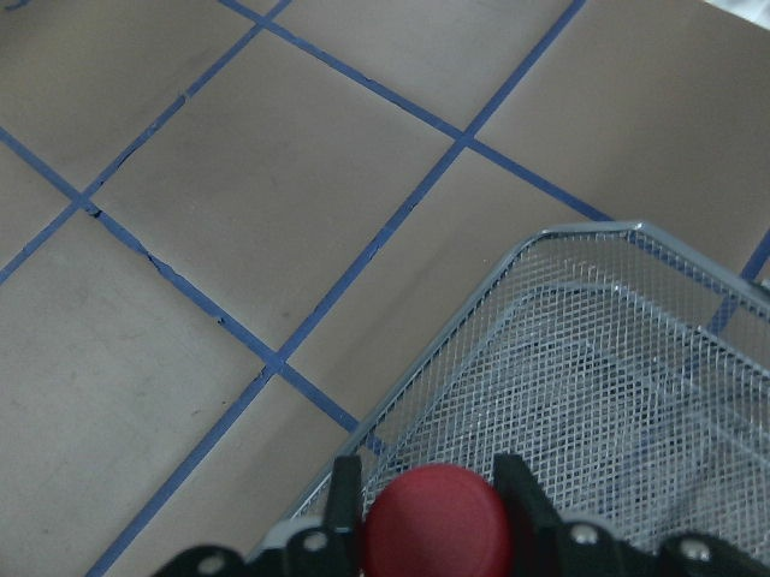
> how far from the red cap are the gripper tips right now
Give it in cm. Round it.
2 cm
